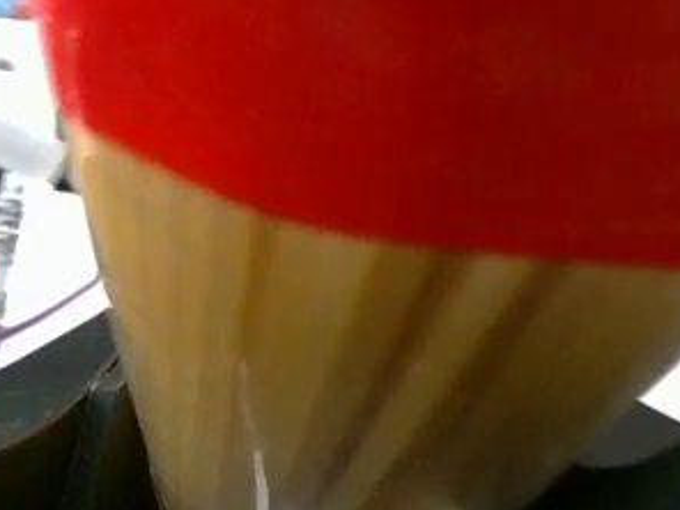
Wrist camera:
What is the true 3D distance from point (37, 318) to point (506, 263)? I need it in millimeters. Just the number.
789

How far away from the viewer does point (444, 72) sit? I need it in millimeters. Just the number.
43

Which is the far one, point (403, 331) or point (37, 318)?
point (37, 318)

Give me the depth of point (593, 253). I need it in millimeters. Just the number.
50

